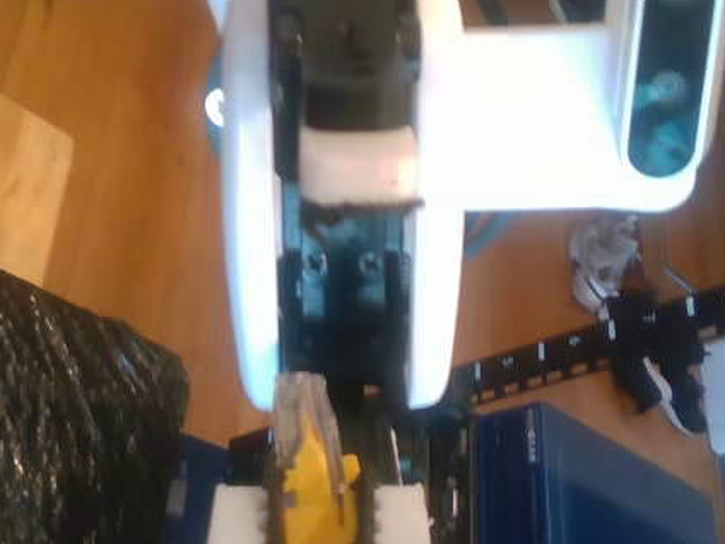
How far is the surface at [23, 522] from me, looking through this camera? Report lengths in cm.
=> approx. 55.2 centimeters
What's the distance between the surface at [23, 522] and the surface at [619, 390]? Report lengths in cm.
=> approx. 273.2 centimeters
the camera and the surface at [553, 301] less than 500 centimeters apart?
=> yep
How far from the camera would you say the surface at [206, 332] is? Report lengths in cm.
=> approx. 195.0 centimeters
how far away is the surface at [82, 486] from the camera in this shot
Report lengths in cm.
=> approx. 58.6 centimeters
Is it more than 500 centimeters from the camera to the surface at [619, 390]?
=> nope
